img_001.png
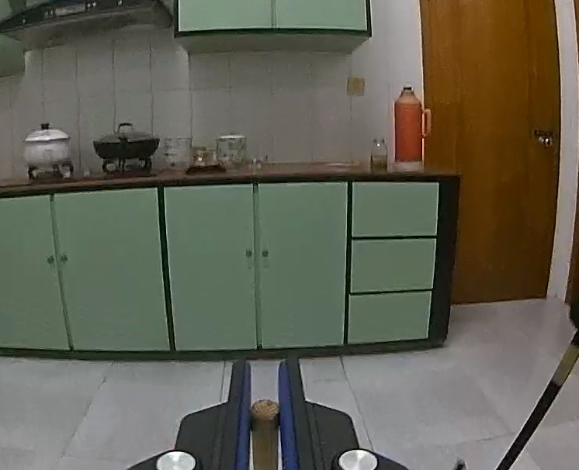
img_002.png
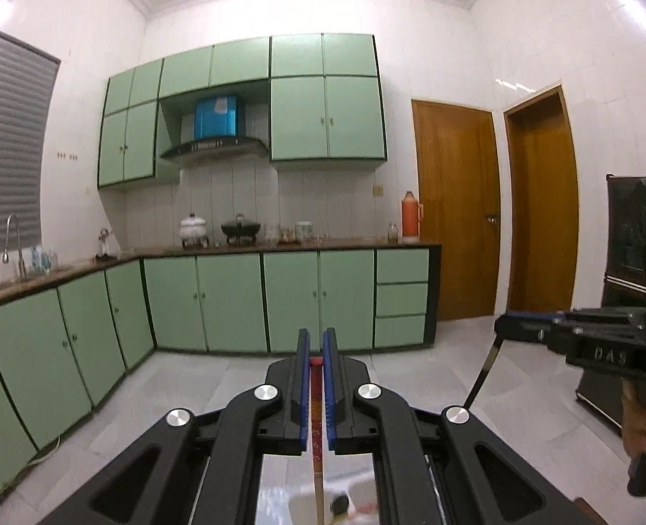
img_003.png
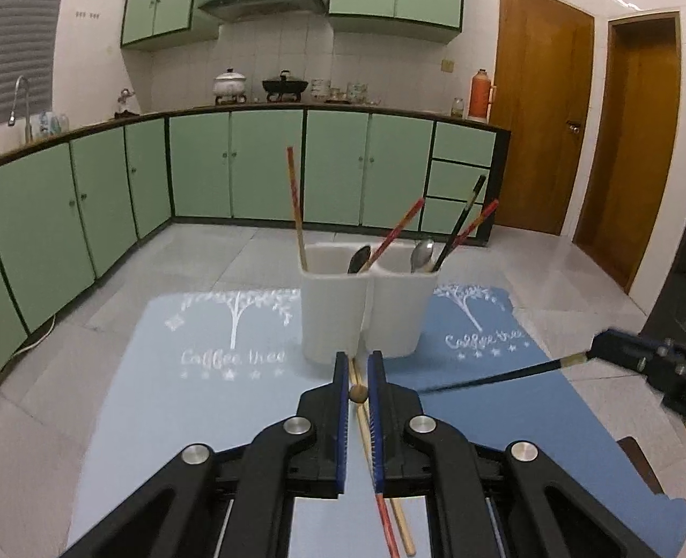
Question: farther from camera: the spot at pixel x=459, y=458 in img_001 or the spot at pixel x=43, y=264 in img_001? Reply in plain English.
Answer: That would be the spot at pixel x=43, y=264 in img_001.

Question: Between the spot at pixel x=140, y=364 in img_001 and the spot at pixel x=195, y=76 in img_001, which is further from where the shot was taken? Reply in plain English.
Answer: The spot at pixel x=195, y=76 in img_001 is the more distant one.

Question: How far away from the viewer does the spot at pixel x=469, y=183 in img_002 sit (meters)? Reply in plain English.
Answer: That's 2.29 m.

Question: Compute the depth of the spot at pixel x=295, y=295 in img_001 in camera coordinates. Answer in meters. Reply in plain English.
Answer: Roughly 1.93 m.

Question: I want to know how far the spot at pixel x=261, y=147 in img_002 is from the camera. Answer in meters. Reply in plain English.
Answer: About 1.91 m.

